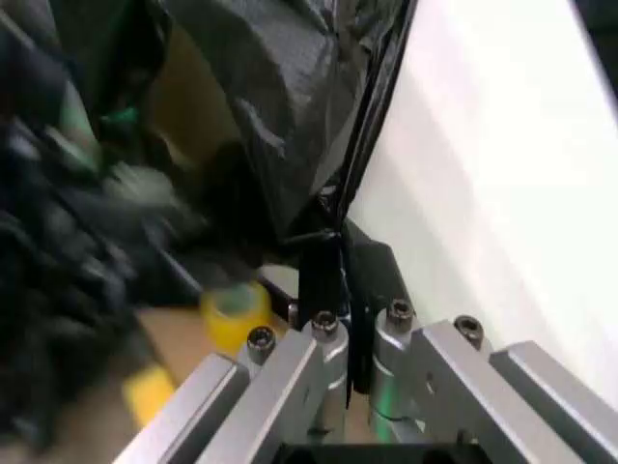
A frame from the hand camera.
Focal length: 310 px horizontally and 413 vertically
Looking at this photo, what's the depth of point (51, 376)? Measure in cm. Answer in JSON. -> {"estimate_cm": 50.2}
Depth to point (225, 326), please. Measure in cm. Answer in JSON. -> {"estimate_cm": 57.2}
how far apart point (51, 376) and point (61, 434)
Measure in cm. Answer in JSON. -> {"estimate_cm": 8.2}
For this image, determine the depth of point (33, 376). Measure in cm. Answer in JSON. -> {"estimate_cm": 48.6}
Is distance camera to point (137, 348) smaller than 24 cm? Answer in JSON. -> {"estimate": false}
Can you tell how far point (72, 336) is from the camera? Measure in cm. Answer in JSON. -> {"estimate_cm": 55.1}
